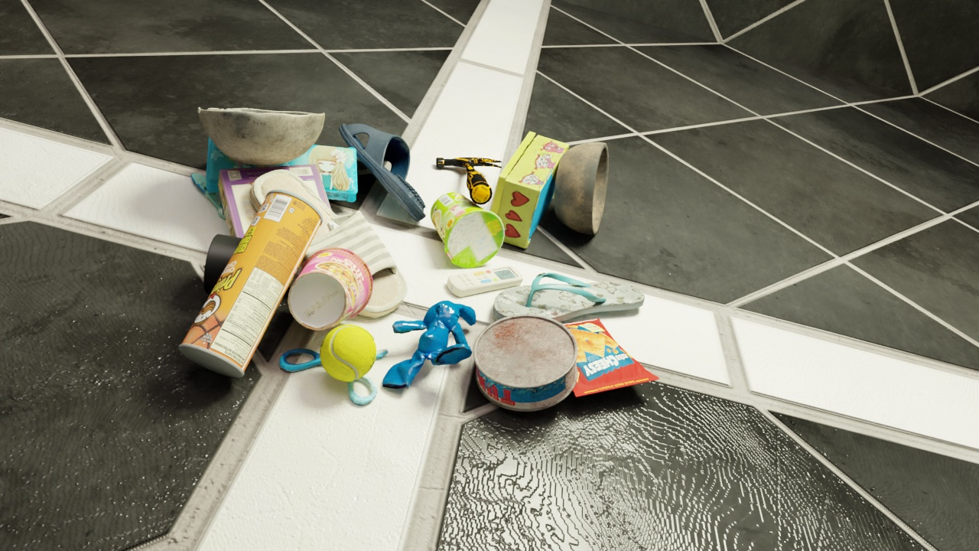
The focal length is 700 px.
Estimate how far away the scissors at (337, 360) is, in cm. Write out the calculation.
Edge pixels: (283, 353), (376, 396)
Actual span across the view ≈ 12.4 cm
Apparent span = √((376 − 283)² + (396 − 353)²) = 102 px
Depth = focal length × actual span / apparent span = 700 × 12.4 / 102 = 85.1 cm
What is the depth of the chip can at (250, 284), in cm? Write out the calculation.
Edge pixels: (296, 197), (207, 368)
Actual span across the view ≈ 22.6 cm
Apparent span = √((296 − 207)² + (368 − 197)²) = 193 px
Depth = focal length × actual span / apparent span = 700 × 22.6 / 193 = 82.0 cm
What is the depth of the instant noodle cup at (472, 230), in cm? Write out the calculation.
Edge pixels: (460, 194), (460, 268)
Actual span across the view ≈ 11.7 cm
Apparent span = 268 − 194 = 74 px
Depth = focal length × actual span / apparent span = 700 × 11.7 / 74 = 110.7 cm
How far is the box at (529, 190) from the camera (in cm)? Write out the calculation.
Edge pixels: (543, 135), (505, 242)
Actual span across the view ≈ 19.8 cm
Apparent span = √((543 − 505)² + (242 − 135)²) = 114 px
Depth = focal length × actual span / apparent span = 700 × 19.8 / 114 = 121.6 cm
